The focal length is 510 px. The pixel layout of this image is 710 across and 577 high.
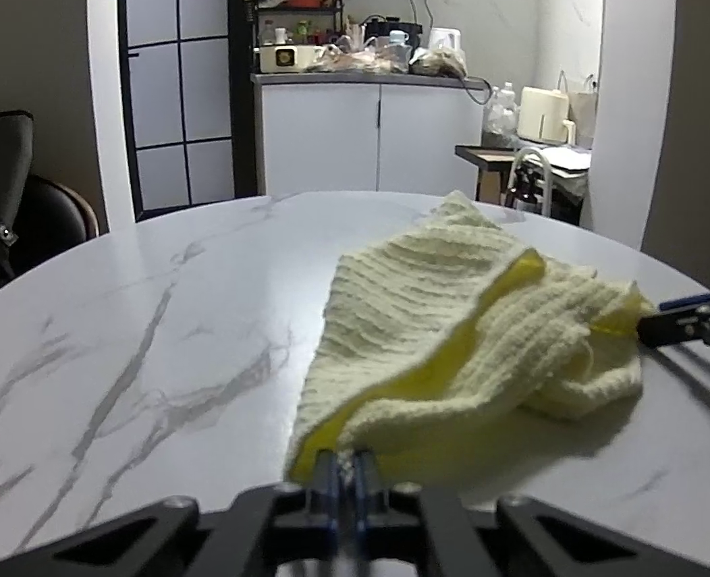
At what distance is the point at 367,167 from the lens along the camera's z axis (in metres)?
2.103

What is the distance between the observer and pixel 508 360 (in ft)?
0.617

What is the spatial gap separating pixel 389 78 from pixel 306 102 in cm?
35.7

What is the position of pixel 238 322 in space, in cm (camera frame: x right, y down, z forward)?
(-6.3, 1.8, 26.6)

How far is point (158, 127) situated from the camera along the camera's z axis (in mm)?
2297

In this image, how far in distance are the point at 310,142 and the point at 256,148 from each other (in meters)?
0.364

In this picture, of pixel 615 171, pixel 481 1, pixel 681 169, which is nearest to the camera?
pixel 681 169

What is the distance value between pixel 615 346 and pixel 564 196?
46.96 inches

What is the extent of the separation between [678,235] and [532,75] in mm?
1846

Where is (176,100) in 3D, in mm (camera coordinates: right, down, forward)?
(-876, -963, 2264)

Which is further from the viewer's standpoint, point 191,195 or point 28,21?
point 191,195

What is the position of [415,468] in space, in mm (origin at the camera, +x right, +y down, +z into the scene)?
(22, 63, 168)

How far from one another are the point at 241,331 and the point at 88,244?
0.703 ft

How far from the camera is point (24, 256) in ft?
1.944

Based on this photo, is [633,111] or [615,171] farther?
[615,171]

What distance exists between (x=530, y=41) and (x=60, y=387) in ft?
9.654

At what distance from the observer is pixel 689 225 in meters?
1.095

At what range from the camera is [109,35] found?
0.774 meters

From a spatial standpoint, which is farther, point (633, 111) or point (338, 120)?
point (338, 120)

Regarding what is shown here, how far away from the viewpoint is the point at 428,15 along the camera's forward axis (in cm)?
231.2

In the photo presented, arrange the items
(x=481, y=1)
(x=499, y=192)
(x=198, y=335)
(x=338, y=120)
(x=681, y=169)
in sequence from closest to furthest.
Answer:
1. (x=198, y=335)
2. (x=681, y=169)
3. (x=499, y=192)
4. (x=338, y=120)
5. (x=481, y=1)

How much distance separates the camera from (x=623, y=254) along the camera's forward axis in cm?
39.6

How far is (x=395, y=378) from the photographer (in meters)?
0.178
